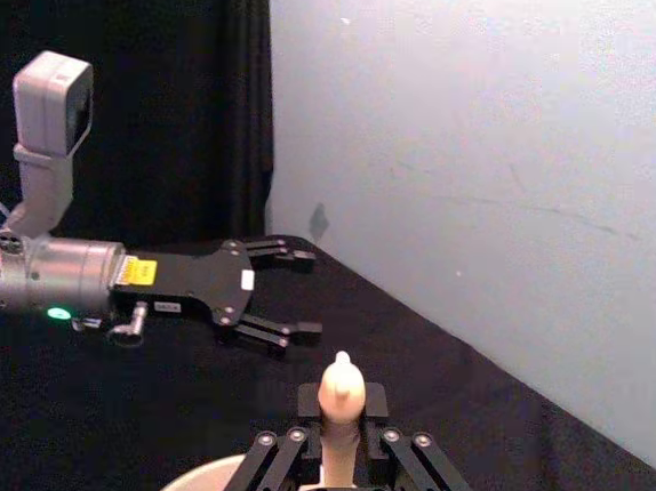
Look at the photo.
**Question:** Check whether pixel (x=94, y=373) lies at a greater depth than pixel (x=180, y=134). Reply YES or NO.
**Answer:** NO

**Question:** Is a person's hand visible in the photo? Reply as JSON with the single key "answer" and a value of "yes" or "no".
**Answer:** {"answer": "no"}

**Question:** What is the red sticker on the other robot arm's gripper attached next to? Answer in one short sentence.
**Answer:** There is no red sticker there; the bright one is yellow, and it sits next to a white label near the silver wrist.

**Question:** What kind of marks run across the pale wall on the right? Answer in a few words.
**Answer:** Thin, faint scuff lines

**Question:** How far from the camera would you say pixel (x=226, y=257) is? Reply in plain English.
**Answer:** About 35.0 cm.

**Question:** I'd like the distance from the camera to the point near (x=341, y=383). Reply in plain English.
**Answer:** Around 14.0 cm.

